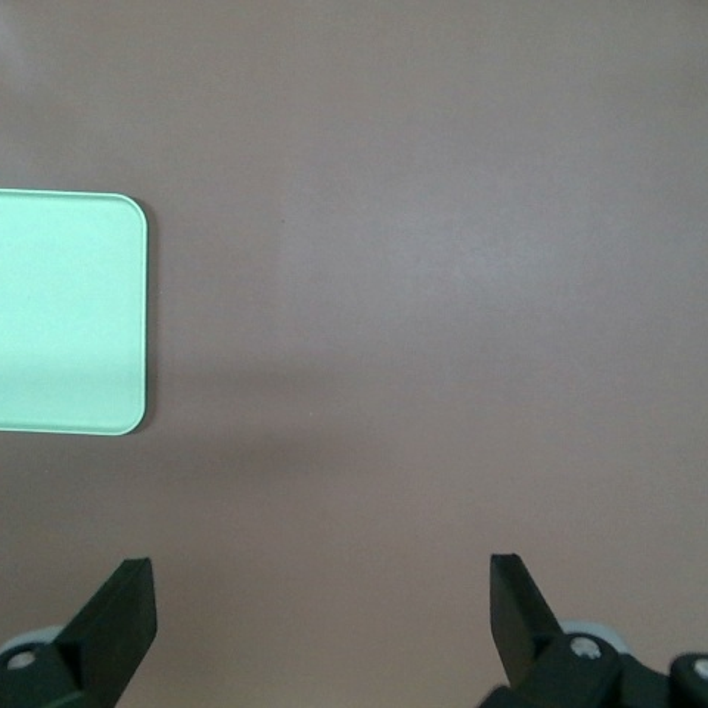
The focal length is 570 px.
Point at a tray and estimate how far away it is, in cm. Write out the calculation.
Pixel: (18, 288)
Edges: (9, 430), (19, 191)
Span in the image = √((19 - 9)² + (430 - 191)²) = 239 px
True span ≈ 26.6 cm
Depth = focal length · true span / span in the image = 570 · 26.6 / 239 = 63.4 cm
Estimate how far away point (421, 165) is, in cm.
61.9
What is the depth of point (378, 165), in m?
0.619
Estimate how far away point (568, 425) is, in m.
0.647
